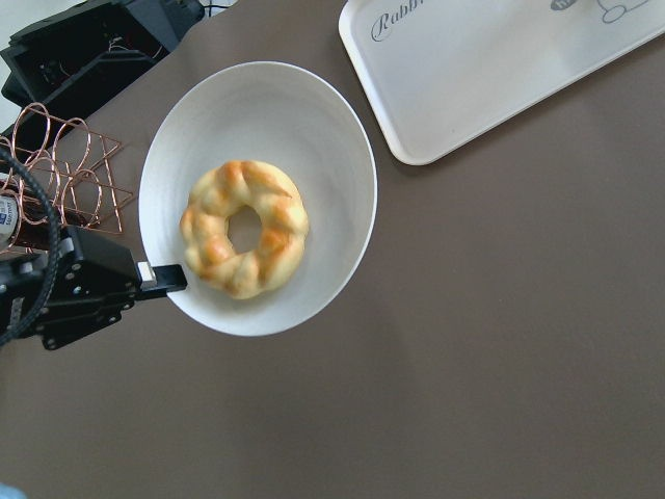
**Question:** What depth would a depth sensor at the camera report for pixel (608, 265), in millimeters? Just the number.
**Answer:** 403

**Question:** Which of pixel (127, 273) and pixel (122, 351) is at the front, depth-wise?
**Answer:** pixel (127, 273)

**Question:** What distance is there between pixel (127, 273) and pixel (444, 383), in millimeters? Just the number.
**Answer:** 298

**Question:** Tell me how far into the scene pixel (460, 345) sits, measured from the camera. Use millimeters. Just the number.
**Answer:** 452

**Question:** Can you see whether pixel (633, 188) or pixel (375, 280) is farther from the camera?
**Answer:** pixel (375, 280)

